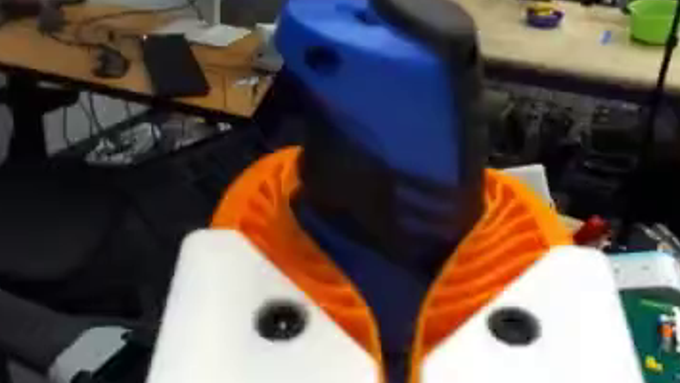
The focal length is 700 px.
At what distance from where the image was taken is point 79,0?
7.767 feet

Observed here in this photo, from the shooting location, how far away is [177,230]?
1.05 m

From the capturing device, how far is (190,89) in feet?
5.65

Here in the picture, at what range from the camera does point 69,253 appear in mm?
1639

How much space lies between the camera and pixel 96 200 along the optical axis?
1.84 meters

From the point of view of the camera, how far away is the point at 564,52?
2.27 meters

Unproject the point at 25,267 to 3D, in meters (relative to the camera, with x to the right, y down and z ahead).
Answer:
(-0.686, 0.163, 1.587)

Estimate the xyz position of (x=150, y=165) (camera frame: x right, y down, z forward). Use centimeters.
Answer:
(-32.1, -4.5, 121.0)

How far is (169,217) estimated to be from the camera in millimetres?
1077

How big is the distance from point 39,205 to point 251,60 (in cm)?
66.2

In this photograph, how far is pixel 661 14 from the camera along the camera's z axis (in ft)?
7.89

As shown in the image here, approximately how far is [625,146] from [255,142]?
209.1 cm

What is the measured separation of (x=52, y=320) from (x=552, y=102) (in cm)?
299.6

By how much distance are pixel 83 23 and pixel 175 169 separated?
1.22 m

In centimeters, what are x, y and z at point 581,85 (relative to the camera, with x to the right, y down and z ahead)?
(75.3, -33.1, 213.2)

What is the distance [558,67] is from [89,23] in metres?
1.47

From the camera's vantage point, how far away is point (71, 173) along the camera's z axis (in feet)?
6.42
